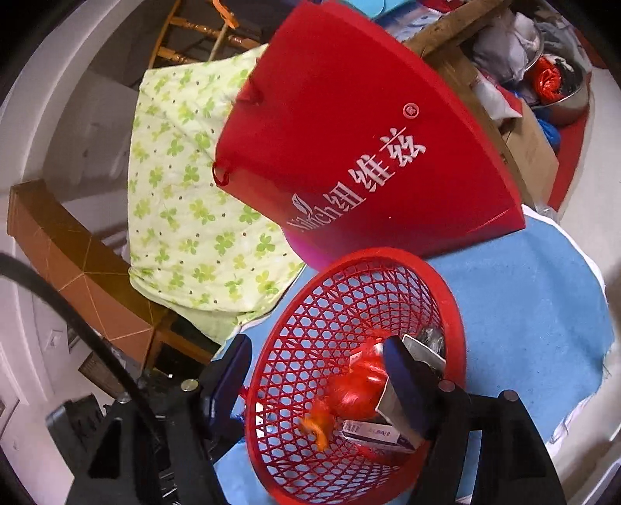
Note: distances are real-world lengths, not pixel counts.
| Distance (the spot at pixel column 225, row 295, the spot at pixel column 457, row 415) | 114.7 centimeters |
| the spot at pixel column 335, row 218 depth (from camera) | 29.9 centimeters |
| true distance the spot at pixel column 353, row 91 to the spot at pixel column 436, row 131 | 8.0 centimeters |
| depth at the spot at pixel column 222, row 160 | 24.6 centimeters |
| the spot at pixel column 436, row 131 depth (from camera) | 16.5 centimeters |
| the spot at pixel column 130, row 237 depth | 110.6 centimeters |
